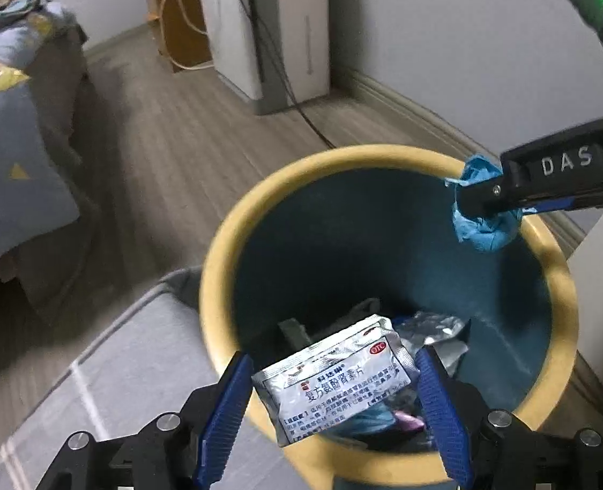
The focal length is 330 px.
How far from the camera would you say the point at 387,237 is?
34.0cm

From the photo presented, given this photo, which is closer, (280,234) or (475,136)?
(280,234)

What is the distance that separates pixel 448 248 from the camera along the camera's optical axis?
0.314 m

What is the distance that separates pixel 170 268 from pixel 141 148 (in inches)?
18.38

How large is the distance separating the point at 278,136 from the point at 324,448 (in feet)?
2.398

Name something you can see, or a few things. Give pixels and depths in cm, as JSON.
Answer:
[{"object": "foil sachet", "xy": [336, 384], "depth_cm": 11.0}]

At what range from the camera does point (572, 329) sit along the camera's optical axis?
0.158 m

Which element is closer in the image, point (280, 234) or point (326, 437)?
point (326, 437)

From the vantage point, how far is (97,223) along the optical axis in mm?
654

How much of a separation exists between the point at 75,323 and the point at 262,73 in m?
0.698

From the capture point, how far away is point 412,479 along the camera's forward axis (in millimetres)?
122

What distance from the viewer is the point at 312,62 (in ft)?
2.608

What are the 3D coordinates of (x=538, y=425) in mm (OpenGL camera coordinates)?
(128, -97, -125)

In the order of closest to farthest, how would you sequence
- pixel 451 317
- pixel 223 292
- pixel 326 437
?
pixel 326 437
pixel 223 292
pixel 451 317

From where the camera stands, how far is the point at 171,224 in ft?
2.039

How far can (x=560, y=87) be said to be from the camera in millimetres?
361

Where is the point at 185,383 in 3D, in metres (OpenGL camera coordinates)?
(-0.079, -0.089, -0.196)

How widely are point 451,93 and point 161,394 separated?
0.704 metres
